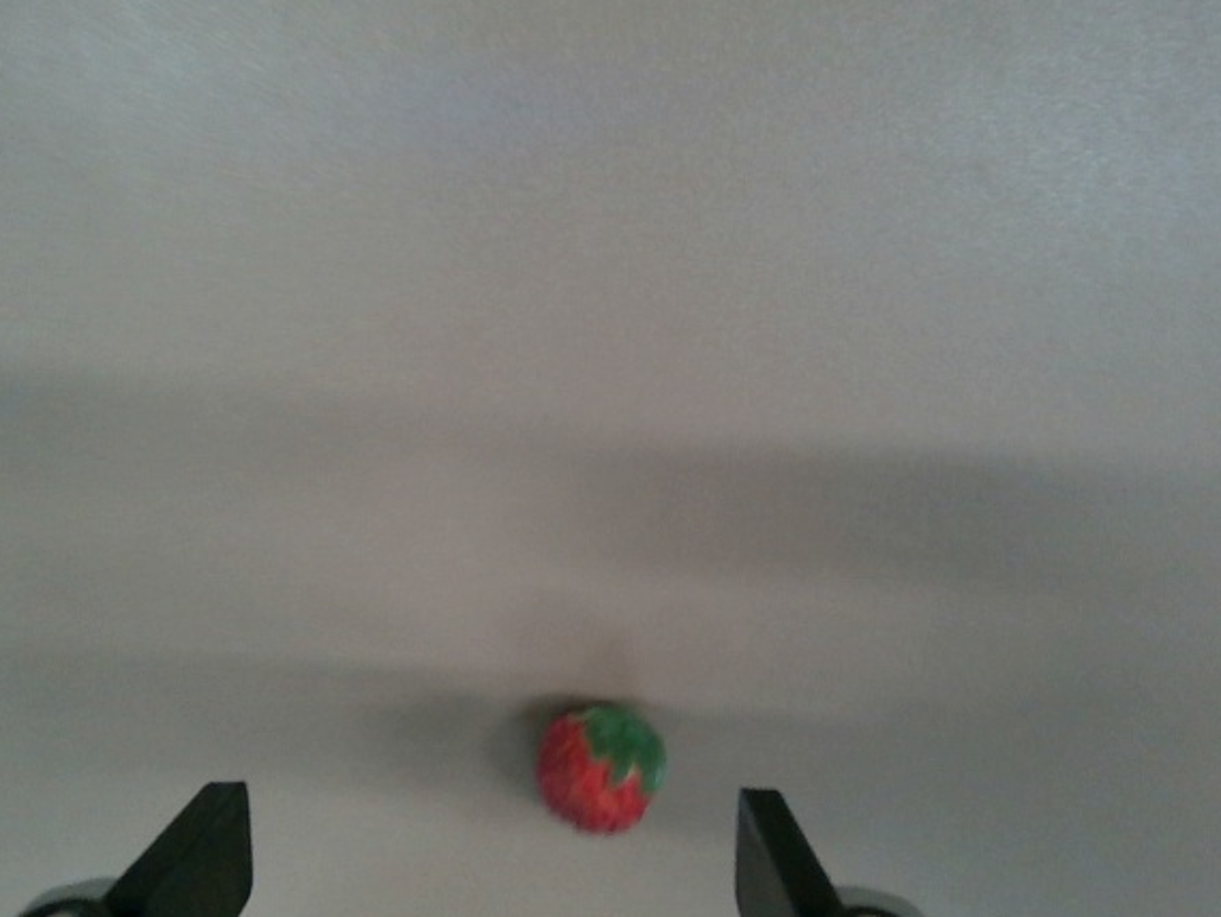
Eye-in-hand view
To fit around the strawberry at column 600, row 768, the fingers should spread 3 cm.
